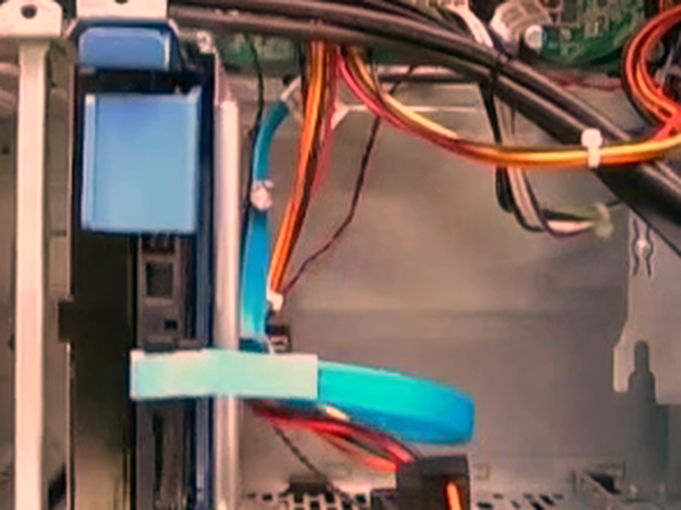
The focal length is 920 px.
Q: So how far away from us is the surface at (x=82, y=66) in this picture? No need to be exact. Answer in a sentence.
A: It's about 18 centimeters away.
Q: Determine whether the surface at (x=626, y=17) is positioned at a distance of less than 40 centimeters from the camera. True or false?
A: True.
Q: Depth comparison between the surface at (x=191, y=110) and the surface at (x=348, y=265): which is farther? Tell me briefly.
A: The surface at (x=348, y=265), I'd say.
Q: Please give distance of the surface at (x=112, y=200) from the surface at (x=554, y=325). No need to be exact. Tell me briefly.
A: Straight line: 21 centimeters.
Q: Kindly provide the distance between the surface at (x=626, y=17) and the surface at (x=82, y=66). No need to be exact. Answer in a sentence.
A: It's about 22 centimeters.
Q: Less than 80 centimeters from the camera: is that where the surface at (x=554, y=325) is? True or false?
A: True.
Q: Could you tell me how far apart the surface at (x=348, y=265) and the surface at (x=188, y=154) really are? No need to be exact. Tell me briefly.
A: Best guess: 17 centimeters.
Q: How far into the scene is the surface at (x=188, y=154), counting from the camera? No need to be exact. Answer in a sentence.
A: Its depth is about 18 centimeters.
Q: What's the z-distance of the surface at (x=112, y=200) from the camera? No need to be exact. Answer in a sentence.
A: It's roughly 17 centimeters from the lens.
